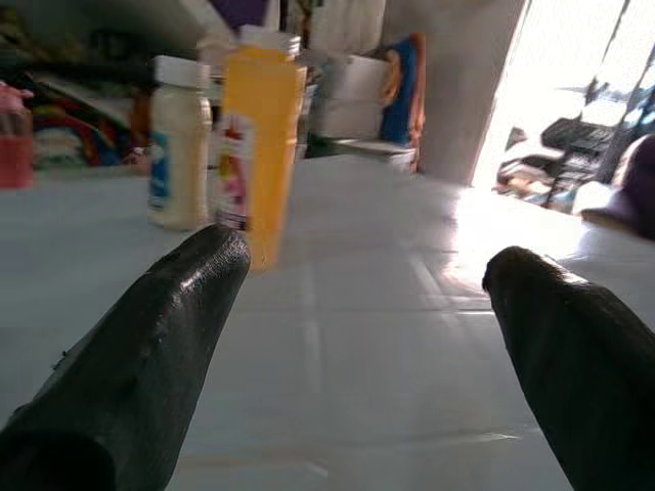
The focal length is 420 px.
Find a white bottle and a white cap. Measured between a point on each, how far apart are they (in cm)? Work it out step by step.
White bottle: at (180, 113), depth ~ 34.3 cm
White cap: at (180, 72), depth ~ 34.1 cm
Difference across the image ~ 3.3 cm
Depth difference = 34.3 - 34.1 = 0.2 cm
Distance = sqrt(difference across the image**2 + depth difference**2) = sqrt(3.3**2 + 0.2**2) = 3.3 cm
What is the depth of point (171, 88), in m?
0.344
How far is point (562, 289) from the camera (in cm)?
7.8
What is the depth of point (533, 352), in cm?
8.2
